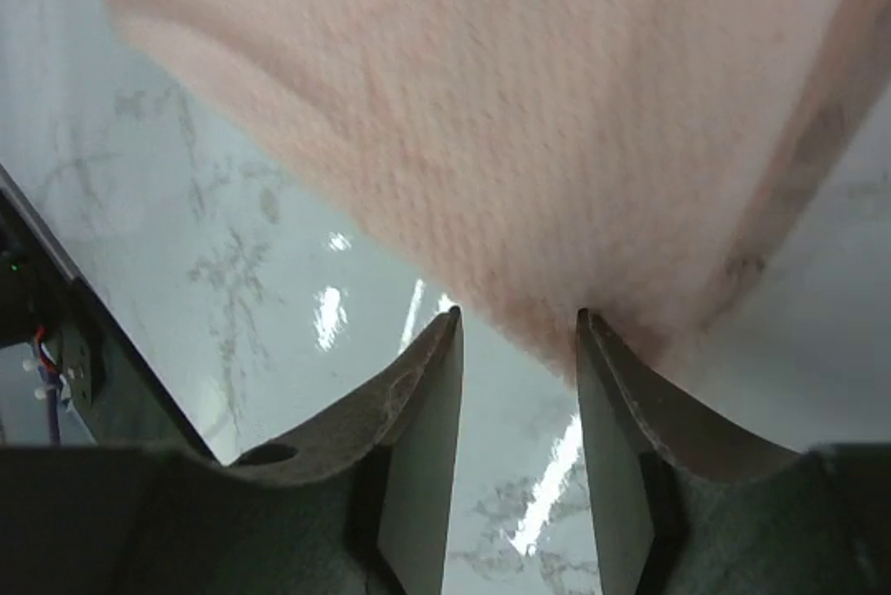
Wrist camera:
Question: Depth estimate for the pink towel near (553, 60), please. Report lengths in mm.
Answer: approximately 139 mm

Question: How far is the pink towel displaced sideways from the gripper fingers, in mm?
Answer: right: 8 mm

